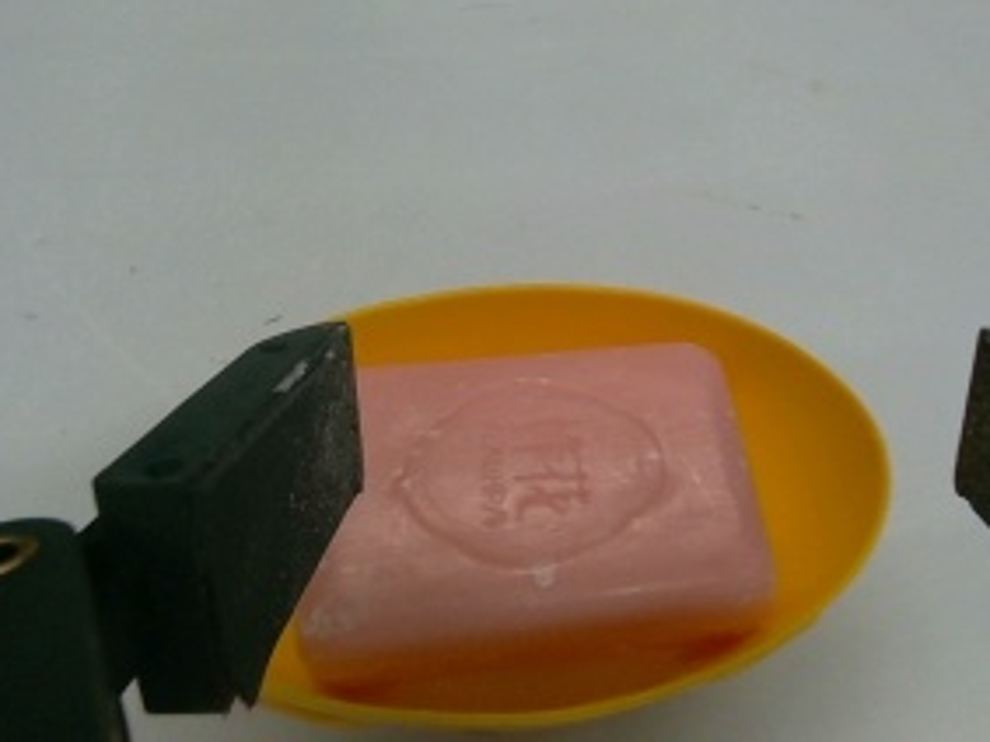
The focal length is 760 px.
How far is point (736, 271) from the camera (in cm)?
22.8
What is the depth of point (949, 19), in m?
0.32
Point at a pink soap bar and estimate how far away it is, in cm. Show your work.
Pixel: (550, 537)
Opposite edges: (513, 359), (540, 659)
Apparent span = √((540 − 513)² + (659 − 359)²) = 301 px
Physical span ≈ 5.1 cm
Distance from the camera = focal length × physical span / apparent span = 760 × 5.1 / 301 = 12.9 cm
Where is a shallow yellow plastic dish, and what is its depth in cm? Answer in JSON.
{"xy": [813, 442], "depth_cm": 14.7}
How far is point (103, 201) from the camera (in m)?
0.22
